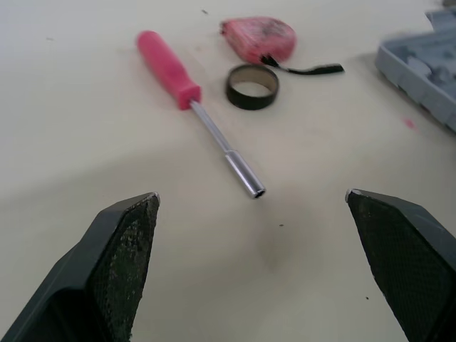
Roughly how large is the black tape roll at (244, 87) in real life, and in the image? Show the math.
Real span: about 4.0 cm
Opposite edges: (226, 87), (278, 87)
Span in pixels = 278 - 226 = 52 px
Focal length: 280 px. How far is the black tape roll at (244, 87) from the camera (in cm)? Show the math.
Depth = focal length * real span / span in pixels = 280 * 4.0 / 52 = 21.5 cm
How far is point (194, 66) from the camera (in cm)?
23.4
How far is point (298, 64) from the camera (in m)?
0.24
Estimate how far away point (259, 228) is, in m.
0.14
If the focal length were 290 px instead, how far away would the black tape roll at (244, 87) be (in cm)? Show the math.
Depth = focal length * real span / span in pixels = 290 * 4.0 / 52 = 22.3 cm
